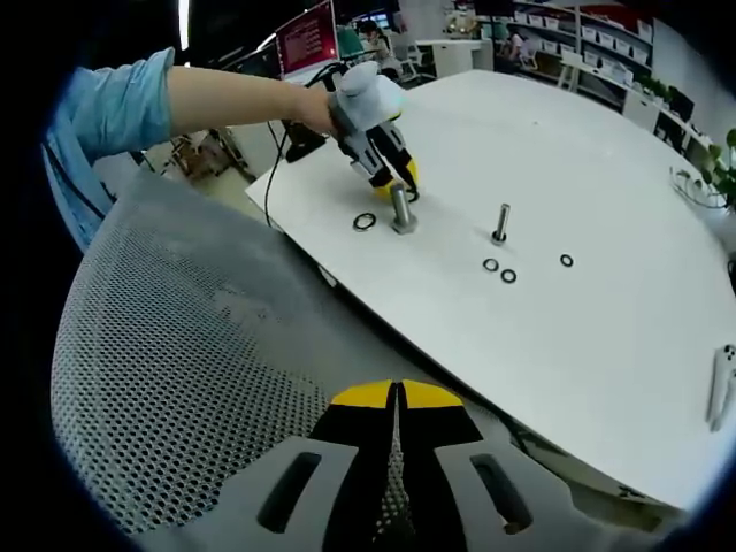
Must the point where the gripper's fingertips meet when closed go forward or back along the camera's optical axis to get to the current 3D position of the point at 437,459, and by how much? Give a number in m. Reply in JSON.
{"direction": "back", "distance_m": 0.074}

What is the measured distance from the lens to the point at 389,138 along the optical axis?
0.305 meters

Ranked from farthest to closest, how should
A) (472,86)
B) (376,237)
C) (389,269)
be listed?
(472,86)
(376,237)
(389,269)

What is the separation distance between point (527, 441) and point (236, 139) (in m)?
2.500

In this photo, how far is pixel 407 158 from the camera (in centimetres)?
33.1

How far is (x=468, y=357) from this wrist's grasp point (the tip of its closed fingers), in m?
0.118

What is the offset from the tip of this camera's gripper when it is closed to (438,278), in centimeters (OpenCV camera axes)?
(5.0, -5.0, 14.6)

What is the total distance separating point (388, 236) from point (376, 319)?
114 millimetres

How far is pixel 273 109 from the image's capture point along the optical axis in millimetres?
224

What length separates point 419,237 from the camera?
0.313 m

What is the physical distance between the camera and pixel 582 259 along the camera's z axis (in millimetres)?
240

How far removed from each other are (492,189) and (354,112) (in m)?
0.235

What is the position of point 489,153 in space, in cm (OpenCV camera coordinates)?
(19.7, -22.9, 39.0)

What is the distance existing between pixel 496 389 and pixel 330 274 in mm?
238

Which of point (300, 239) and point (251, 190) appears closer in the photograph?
point (300, 239)

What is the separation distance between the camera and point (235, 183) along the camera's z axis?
2348 mm

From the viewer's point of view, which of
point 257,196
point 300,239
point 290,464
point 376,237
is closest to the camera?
point 290,464

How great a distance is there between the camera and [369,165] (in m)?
0.292

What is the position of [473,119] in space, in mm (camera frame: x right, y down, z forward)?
(217, -385, 484)

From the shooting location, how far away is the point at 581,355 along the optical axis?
184mm

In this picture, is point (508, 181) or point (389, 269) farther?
point (508, 181)

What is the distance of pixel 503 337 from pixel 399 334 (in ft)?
0.356

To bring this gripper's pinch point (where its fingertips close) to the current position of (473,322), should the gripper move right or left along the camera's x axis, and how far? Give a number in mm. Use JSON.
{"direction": "right", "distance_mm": 79}

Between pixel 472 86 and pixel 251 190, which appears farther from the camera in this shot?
pixel 472 86

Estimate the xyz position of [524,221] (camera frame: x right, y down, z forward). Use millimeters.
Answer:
(192, -73, 291)

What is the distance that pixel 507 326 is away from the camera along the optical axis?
8.88 inches

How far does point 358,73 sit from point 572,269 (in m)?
0.329
